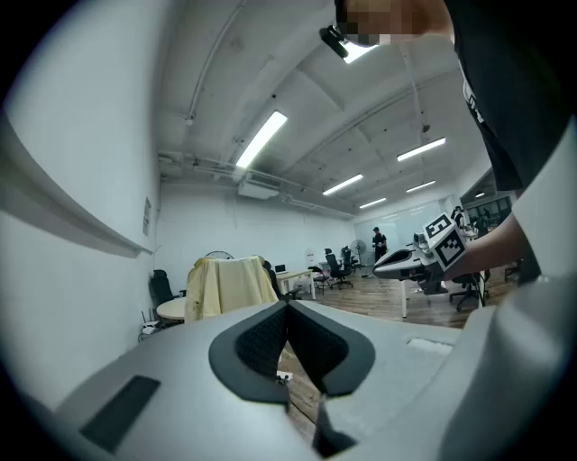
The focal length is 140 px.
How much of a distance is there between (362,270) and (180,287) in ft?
21.02

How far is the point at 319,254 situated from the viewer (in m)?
5.15

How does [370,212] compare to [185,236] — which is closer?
[185,236]

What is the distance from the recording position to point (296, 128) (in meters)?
2.33

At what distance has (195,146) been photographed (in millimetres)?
2003

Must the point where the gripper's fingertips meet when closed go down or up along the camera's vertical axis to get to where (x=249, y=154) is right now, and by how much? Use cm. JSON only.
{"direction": "up", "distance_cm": 132.6}

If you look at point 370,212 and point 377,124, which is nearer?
point 377,124

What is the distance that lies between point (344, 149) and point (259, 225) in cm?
318.2

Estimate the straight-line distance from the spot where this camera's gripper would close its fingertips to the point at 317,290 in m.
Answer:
4.11

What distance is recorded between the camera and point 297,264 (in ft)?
14.05

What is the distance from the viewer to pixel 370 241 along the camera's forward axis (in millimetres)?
6341

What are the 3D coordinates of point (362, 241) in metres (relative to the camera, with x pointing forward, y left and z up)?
(6.440, -3.753, -0.489)

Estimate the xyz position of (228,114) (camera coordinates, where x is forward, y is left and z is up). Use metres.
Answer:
(1.621, 0.937, 1.825)

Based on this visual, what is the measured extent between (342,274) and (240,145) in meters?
4.14

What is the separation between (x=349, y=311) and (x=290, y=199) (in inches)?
127.43

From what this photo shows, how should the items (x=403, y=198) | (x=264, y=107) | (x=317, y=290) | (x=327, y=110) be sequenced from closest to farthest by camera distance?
(x=264, y=107) < (x=327, y=110) < (x=317, y=290) < (x=403, y=198)

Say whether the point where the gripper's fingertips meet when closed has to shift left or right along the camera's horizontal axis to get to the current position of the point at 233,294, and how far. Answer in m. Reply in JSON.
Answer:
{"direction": "left", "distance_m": 0.258}

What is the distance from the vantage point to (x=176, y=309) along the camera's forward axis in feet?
3.42

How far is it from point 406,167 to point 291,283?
20.089ft

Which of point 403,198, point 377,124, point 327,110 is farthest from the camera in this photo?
point 403,198

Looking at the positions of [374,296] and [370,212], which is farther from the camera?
[370,212]

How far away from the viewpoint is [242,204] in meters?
3.52

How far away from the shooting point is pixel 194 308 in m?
0.54

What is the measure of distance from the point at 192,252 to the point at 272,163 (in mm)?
2805

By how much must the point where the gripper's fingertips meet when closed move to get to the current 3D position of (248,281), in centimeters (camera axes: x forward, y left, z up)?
(52.0, 20.7, -18.8)

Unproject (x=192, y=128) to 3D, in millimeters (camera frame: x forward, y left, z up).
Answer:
(1634, 1586, 1713)

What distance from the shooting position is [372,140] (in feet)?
9.50
